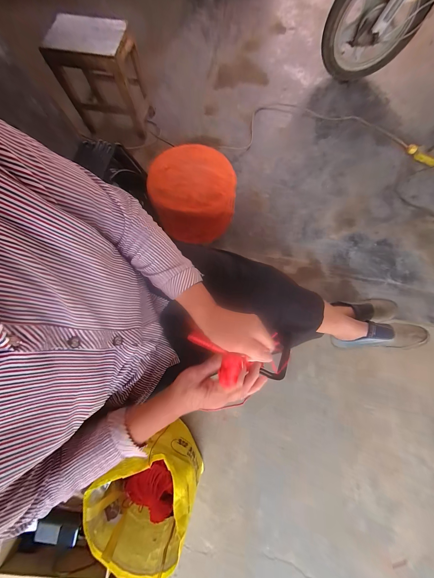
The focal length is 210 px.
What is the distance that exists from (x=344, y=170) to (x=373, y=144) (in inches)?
6.64

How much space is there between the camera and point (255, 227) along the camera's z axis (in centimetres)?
92.3

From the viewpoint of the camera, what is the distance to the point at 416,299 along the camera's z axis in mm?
828

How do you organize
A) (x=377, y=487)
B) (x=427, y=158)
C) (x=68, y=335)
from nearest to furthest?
1. (x=68, y=335)
2. (x=377, y=487)
3. (x=427, y=158)

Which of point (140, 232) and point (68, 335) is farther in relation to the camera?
point (140, 232)

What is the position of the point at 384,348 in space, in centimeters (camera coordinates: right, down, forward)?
(59.2, 21.2, 73.2)

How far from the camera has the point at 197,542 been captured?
64.5 cm

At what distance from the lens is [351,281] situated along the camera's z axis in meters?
0.871

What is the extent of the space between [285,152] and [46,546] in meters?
1.724

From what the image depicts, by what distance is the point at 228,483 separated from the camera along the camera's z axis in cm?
68.1

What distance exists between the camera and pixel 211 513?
0.661 meters

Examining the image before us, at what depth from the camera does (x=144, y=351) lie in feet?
1.224

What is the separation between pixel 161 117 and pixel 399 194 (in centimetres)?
134.7

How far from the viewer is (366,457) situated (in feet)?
2.317

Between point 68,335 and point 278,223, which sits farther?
point 278,223

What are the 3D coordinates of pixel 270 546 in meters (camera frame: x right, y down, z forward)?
(0.164, 0.798, 0.638)

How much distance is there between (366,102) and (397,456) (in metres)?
1.559

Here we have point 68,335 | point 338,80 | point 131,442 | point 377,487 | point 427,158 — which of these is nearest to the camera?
point 68,335

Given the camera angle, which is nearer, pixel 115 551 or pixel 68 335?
pixel 68 335

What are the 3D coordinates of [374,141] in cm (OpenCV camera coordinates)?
(75.0, -70.7, 98.4)

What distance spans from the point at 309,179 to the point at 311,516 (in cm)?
124.1

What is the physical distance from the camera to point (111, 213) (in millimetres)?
316

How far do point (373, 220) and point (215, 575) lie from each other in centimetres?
137.1
